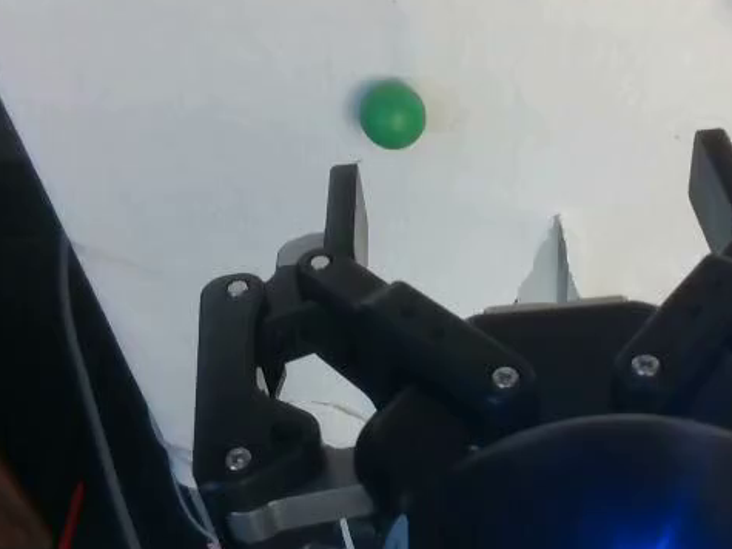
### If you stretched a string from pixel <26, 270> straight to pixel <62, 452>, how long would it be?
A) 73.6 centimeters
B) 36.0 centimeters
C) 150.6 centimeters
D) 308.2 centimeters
B)

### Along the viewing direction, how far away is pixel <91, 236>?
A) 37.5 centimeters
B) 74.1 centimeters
B)

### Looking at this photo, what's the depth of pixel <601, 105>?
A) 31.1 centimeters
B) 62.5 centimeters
B)

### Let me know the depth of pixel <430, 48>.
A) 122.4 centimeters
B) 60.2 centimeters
B)

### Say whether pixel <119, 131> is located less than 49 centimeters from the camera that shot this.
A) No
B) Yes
A)

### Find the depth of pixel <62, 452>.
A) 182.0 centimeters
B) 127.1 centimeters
B)

